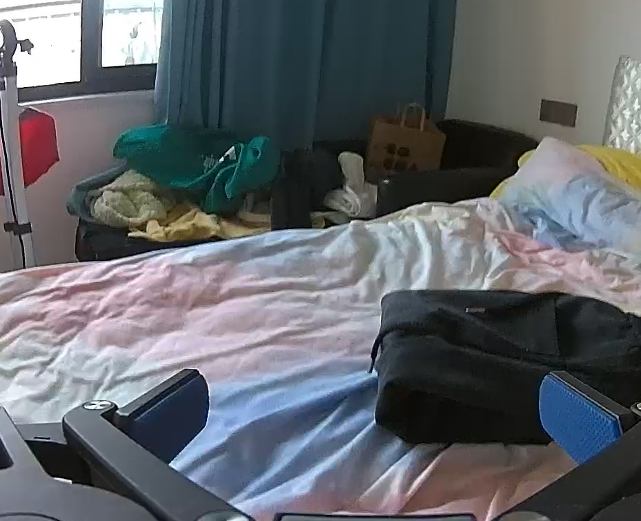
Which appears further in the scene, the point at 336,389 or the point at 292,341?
the point at 292,341

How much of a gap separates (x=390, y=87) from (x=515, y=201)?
1092mm

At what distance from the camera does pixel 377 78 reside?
82.44 inches

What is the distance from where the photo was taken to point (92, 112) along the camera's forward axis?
177.7 cm

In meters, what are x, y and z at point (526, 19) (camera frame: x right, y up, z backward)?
(0.788, 0.948, -1.745)

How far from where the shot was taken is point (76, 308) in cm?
69.5

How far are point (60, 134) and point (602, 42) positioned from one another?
1969 millimetres

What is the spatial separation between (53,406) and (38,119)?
3.941 ft

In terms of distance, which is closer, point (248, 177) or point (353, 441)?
point (353, 441)

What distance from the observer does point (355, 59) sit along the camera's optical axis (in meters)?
2.028

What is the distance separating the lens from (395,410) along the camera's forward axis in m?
0.471

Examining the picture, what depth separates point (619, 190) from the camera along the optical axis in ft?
3.438

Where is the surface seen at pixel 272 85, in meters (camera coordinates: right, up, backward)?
(-0.197, 0.674, -1.921)

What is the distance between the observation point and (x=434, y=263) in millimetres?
893

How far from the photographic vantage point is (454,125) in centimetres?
210.3

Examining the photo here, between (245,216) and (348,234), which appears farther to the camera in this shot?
(245,216)

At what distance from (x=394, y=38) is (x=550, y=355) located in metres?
1.896

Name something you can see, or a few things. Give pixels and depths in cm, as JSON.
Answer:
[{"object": "pastel duvet", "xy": [164, 317], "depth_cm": 70.2}, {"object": "folded black garment", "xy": [516, 358], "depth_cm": 50.7}]
